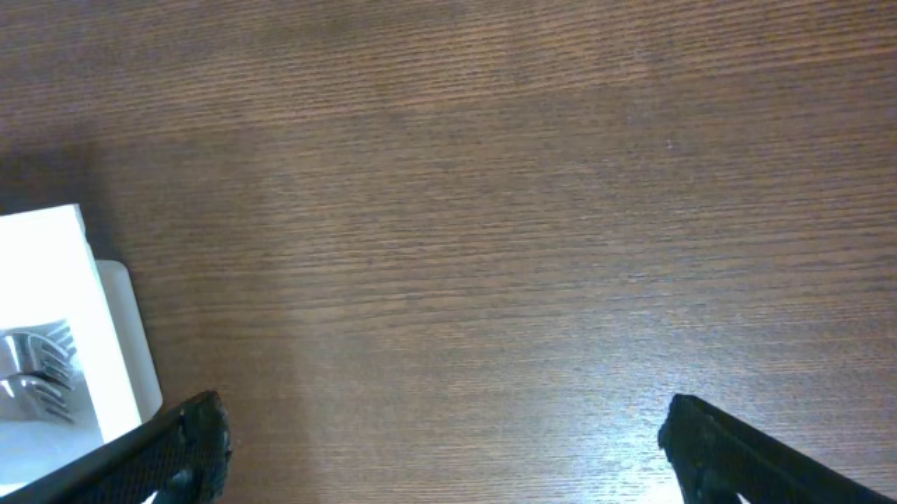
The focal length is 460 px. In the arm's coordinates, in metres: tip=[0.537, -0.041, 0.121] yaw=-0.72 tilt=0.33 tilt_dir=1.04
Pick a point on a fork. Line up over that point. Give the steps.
Fork: at (32, 399)
Where the gripper would land: (462, 294)
Error right in the image ≈ -0.221 m
Error up in the image ≈ -0.057 m
Image right, in the arm's axes = (cos(yaw), sin(yaw)) = (cos(-0.72), sin(-0.72)) = (0.752, -0.659)
Image up, in the arm's axes = (-sin(yaw), cos(yaw)) = (0.659, 0.752)
Move = error right * image right + error up * image up = -0.221 * (0.752, -0.659) + (-0.057) * (0.659, 0.752) = (-0.204, 0.103) m
Target = tip + move = (0.537, -0.041) + (-0.204, 0.103) = (0.333, 0.062) m
Distance to move = sqrt((-0.204)^2 + 0.103^2) = 0.229 m
Lined up before moving (within 0.02 m)? 0.229 >= 0.02, so no
